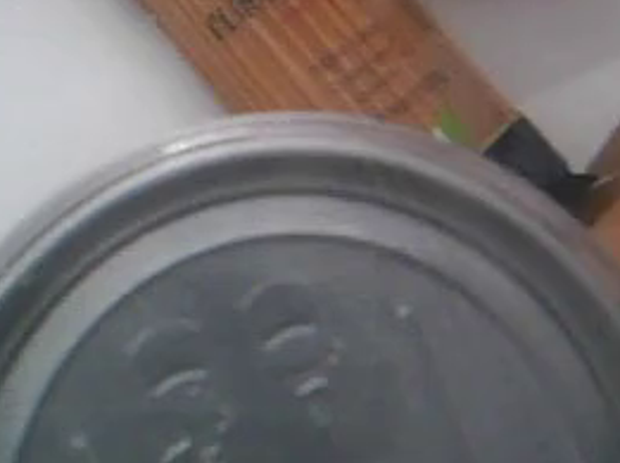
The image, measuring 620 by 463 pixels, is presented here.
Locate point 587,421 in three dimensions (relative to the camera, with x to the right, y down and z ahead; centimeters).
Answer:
(2.4, 1.6, 10.6)

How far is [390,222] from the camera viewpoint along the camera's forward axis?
108 millimetres

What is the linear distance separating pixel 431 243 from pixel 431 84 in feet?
1.049

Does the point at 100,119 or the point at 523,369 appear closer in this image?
the point at 523,369

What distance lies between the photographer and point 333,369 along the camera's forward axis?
0.345 ft

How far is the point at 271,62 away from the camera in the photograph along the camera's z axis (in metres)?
0.403

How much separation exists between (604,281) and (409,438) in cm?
2.3

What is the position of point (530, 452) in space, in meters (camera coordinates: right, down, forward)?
(0.019, 0.019, 0.105)

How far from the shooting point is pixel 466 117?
0.421 m

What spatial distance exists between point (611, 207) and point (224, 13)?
145 mm

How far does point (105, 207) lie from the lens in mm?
106

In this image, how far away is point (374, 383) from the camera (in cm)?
10.5

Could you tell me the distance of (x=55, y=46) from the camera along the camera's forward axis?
16.16 inches

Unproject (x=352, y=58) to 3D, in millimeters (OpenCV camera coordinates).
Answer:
(15, -62, 413)

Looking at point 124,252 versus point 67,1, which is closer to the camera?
point 124,252

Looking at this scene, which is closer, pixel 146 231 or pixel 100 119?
pixel 146 231

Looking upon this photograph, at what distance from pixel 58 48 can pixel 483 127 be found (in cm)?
15.5

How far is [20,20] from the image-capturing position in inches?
16.15

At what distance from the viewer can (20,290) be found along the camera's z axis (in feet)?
0.342

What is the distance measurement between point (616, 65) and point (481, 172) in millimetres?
385

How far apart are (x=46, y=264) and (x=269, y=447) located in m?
0.025
